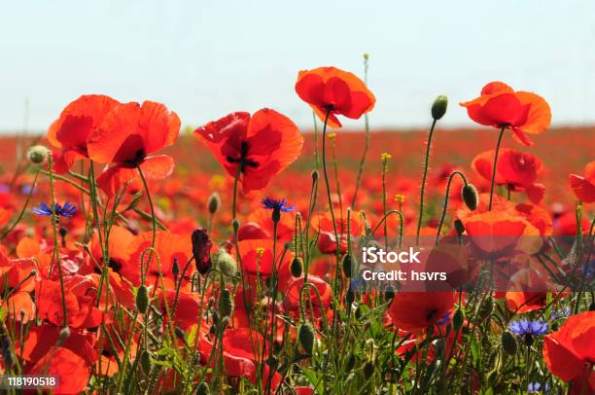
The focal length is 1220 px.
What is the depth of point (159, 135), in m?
0.861
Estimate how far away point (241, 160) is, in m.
0.887
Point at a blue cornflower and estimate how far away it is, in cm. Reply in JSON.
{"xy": [57, 210], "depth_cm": 96.2}
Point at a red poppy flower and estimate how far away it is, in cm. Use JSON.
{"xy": [253, 145], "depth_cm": 88.1}
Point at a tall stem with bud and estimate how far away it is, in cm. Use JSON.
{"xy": [435, 115], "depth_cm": 88.5}
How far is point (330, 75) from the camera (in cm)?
90.1
